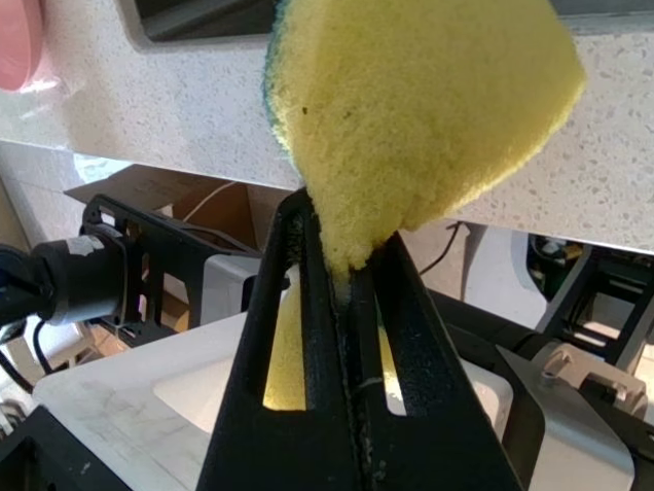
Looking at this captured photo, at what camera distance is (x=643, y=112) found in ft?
0.919

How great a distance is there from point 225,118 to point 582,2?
0.796 ft

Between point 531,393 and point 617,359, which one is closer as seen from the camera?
point 531,393

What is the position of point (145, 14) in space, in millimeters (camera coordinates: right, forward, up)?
(-142, 505, 180)

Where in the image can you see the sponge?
[420, 54]

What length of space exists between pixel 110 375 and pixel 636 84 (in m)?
0.298

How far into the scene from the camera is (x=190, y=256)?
0.624 meters

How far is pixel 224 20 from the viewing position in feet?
1.715

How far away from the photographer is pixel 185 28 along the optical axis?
0.516 metres

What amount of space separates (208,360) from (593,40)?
26.9 cm

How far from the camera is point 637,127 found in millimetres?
285

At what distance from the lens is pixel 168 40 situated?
49.6 cm

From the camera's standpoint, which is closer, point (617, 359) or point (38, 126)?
point (38, 126)

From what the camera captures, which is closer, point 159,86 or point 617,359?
point 159,86

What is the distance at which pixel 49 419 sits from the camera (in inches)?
12.84

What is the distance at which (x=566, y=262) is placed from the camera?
1117 mm

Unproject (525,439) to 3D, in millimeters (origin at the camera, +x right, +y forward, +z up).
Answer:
(122, 424, -120)

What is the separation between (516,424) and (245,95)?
27.5 centimetres
